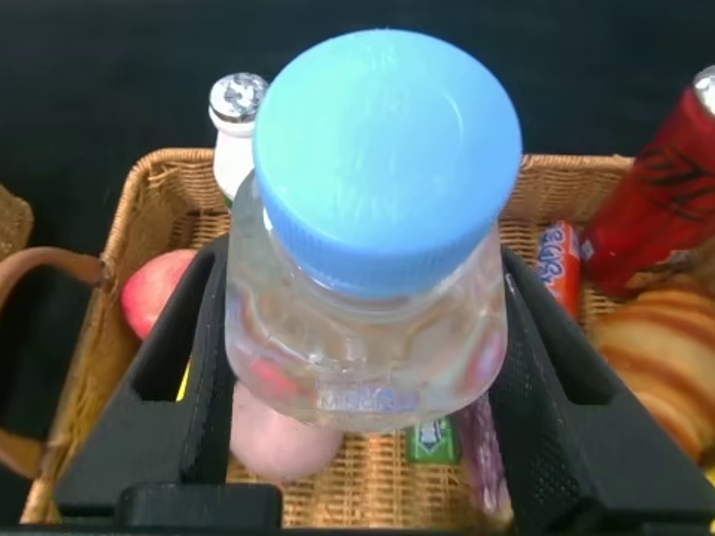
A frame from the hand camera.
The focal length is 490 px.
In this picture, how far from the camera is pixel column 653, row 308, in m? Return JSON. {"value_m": 0.305}
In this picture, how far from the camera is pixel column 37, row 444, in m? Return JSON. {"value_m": 0.228}
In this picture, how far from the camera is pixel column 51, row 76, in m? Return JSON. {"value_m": 0.444}
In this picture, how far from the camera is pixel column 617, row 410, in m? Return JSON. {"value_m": 0.091}
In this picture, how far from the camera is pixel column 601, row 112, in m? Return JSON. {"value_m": 0.428}
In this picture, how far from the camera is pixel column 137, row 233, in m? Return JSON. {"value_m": 0.314}
